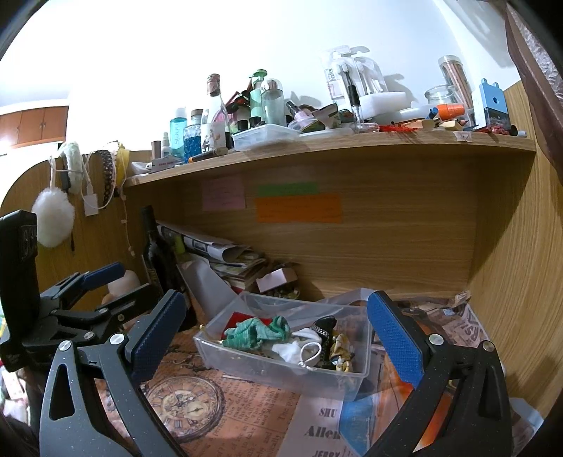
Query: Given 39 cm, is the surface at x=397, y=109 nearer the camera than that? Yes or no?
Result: Yes.
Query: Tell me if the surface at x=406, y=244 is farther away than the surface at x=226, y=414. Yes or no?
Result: Yes.
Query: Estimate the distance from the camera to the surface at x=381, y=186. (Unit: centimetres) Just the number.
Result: 40.0
